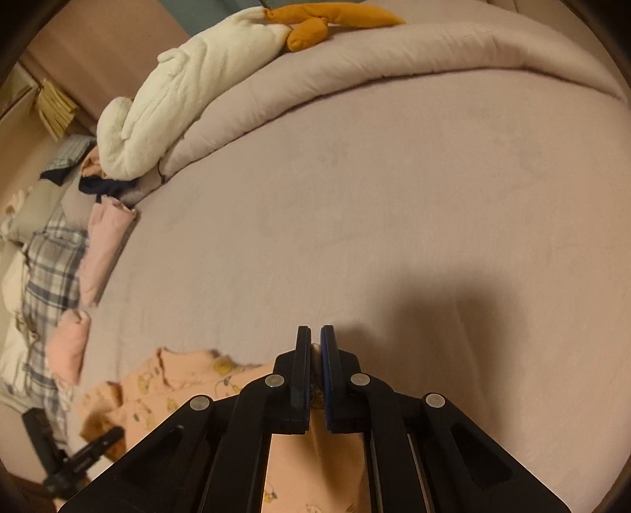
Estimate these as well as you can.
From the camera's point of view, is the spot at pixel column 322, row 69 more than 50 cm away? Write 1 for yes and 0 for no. 0
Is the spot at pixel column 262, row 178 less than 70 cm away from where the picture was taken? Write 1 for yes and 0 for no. 1
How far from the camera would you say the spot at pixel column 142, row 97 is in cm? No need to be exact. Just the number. 32
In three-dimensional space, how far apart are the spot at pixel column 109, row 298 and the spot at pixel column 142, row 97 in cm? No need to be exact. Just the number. 43
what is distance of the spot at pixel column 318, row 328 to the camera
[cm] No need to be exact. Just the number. 17
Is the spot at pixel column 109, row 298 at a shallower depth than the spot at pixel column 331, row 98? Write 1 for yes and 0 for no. 0
